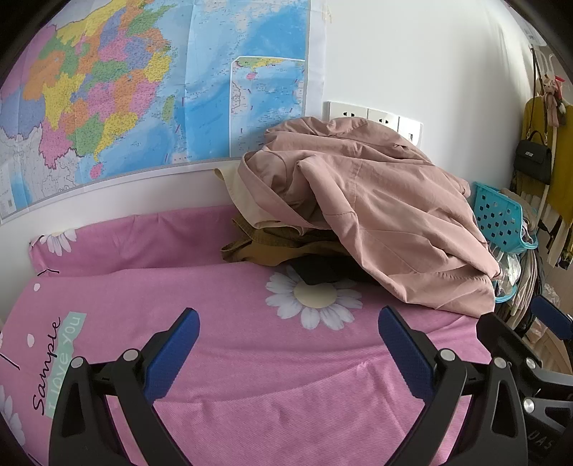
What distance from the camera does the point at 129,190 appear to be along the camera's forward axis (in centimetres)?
33.0

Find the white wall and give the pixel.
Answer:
(430, 65)

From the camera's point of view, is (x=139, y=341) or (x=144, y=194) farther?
(x=144, y=194)

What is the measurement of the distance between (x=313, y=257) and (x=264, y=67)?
1.039ft

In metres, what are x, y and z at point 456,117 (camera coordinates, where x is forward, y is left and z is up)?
(0.380, -0.442, 0.336)

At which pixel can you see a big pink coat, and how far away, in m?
(376, 208), 0.263 m

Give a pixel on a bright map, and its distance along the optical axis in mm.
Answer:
[143,90], 240 mm

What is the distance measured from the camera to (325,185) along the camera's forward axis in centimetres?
23.0

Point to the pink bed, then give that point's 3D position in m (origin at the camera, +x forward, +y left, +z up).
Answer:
(251, 376), at (0.203, 0.038, -0.137)

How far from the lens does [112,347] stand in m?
0.190

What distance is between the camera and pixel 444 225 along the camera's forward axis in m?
0.254

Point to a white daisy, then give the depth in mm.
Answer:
(315, 298), 306 mm

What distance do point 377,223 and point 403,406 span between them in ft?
0.721

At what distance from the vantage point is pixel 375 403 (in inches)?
6.96

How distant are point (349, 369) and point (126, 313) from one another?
29.4 cm

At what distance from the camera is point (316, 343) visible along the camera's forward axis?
244mm

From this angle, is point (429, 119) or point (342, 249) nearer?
point (342, 249)

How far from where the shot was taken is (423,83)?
1.064 ft

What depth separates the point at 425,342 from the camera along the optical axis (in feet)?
0.234

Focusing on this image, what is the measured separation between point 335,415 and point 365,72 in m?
0.520

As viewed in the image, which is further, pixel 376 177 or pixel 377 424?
pixel 376 177

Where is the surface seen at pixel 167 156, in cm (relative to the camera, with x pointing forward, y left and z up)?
(31.9, 20.6, 15.4)
